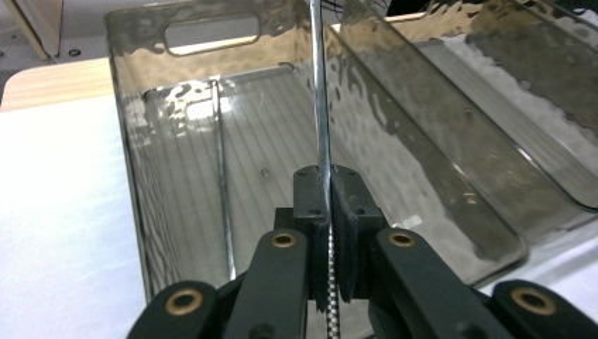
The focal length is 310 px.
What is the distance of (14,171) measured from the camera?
0.711 ft

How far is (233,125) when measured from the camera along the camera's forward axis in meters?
0.262

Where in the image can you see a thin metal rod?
(322, 106)

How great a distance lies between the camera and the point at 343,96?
23.9 centimetres

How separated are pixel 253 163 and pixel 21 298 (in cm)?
15.7

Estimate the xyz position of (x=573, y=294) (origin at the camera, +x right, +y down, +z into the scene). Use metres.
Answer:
(0.181, 0.082, 0.201)

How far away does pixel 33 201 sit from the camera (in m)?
0.205

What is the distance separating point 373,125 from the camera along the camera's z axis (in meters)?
0.213

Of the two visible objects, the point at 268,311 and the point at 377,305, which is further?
the point at 377,305

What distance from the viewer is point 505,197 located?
0.599 ft

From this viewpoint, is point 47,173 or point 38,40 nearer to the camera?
point 47,173

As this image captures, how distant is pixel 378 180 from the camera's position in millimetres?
224

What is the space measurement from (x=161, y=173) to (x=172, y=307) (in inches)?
7.55

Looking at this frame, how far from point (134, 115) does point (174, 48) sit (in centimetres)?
9.8

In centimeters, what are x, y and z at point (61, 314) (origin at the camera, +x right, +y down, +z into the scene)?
(-13.0, 7.9, 16.6)

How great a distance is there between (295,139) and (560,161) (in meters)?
0.238

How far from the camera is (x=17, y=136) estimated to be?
236 millimetres

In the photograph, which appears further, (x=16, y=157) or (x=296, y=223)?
(x=16, y=157)
